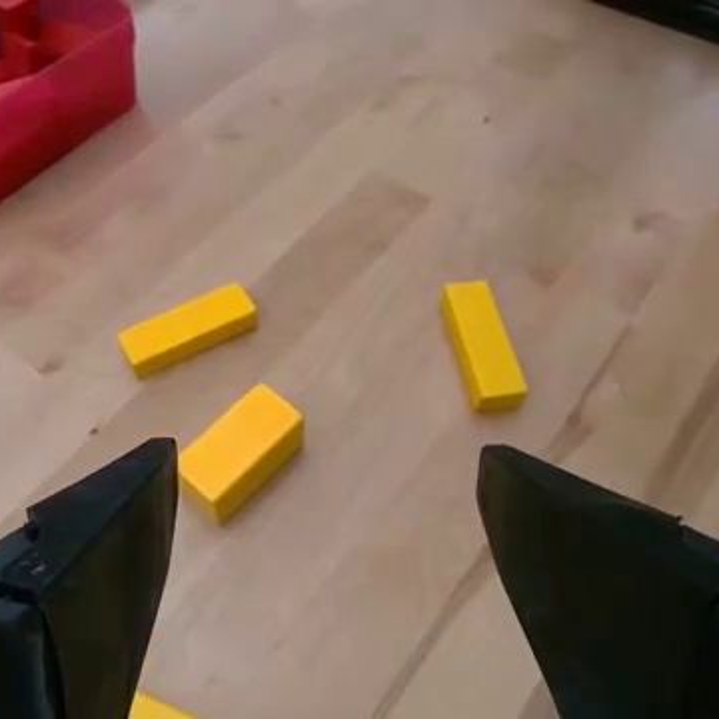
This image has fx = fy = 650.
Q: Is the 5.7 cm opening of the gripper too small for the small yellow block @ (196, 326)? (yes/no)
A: no
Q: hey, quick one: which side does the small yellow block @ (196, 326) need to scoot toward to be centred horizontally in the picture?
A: right
